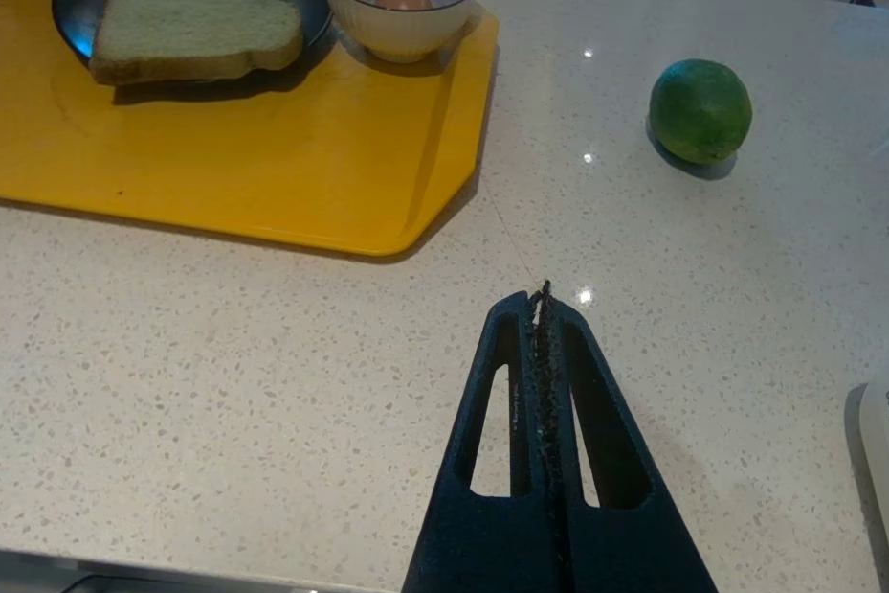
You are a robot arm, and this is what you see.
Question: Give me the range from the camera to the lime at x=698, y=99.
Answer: 16.2 in

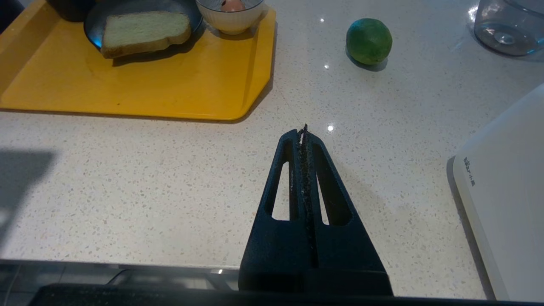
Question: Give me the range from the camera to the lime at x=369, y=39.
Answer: 16.0 in

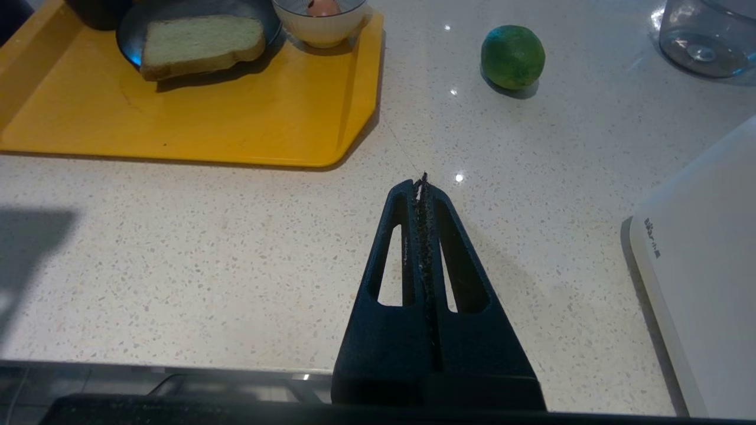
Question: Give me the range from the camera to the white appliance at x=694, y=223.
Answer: 10.3 in

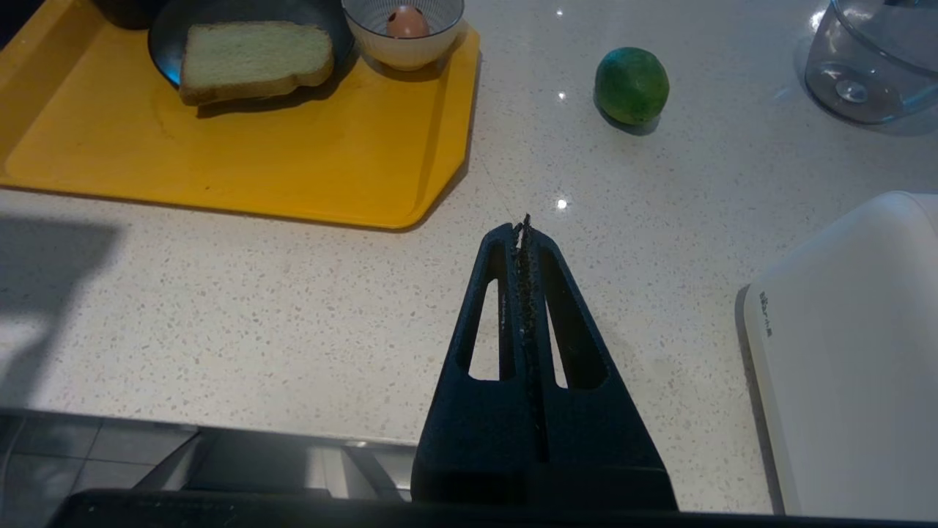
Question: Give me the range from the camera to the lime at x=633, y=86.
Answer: 16.9 in

